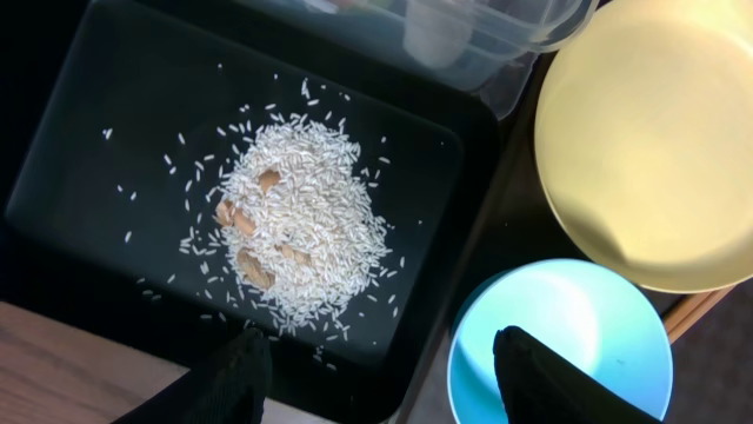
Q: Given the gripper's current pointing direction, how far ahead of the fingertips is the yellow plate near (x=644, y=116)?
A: Roughly 17.5 centimetres.
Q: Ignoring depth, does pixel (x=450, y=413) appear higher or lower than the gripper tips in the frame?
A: In the frame, pixel (x=450, y=413) appears lower than the gripper tips.
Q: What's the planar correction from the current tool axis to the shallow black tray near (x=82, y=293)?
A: You'd move 17.1 centimetres left and 6.6 centimetres down.
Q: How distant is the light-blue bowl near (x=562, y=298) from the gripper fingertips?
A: approx 18.7 centimetres
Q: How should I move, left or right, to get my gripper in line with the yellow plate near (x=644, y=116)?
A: Right.
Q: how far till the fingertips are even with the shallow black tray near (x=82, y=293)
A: About 10.5 centimetres.
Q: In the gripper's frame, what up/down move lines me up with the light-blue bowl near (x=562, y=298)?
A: It's 8.2 centimetres down.
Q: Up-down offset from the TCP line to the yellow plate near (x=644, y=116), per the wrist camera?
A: Should be 2.1 centimetres up.
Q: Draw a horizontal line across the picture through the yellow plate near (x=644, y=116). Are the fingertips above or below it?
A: The fingertips appear below the yellow plate near (x=644, y=116) in the picture.
